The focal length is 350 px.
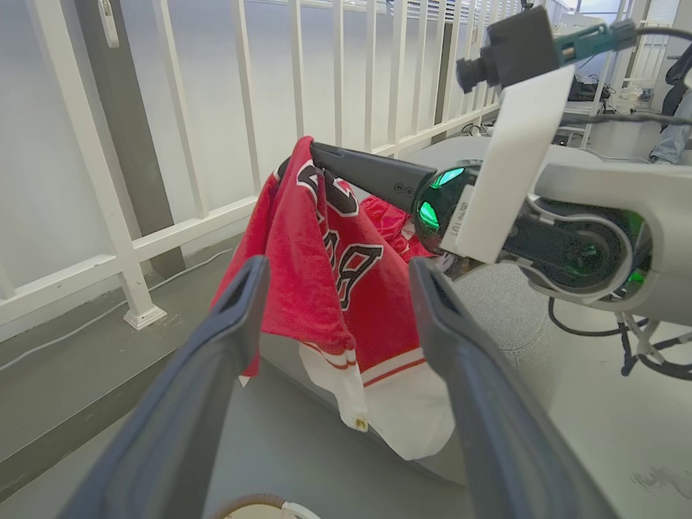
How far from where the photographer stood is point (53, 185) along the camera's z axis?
2.471 ft

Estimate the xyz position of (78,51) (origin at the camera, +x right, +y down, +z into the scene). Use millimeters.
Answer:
(-588, -458, 705)

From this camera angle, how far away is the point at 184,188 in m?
0.983

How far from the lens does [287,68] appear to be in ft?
3.646

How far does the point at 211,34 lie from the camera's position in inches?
36.31

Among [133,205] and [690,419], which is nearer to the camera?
[690,419]

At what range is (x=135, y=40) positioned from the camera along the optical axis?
758 millimetres

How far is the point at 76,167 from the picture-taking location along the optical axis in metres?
0.773

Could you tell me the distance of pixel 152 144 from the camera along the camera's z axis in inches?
33.54

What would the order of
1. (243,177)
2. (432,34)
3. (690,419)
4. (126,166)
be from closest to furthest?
1. (690,419)
2. (126,166)
3. (243,177)
4. (432,34)

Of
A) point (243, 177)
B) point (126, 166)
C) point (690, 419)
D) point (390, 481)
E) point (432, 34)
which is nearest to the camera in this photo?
point (390, 481)

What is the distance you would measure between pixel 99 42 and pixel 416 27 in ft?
4.627

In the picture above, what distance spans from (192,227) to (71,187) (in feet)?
1.005

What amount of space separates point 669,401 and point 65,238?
1391 millimetres

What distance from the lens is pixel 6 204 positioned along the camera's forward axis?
0.689 m

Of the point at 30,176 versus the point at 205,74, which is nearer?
the point at 30,176

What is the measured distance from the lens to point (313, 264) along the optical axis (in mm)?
191

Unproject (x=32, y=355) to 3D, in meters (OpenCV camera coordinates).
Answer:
(-0.656, 0.204, 0.687)

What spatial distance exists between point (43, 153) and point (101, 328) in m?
0.413

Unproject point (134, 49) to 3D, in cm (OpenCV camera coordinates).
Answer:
(-49.2, -49.1, 76.3)

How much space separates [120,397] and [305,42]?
1.123m

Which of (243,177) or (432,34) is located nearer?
(243,177)

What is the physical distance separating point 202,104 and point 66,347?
2.338ft
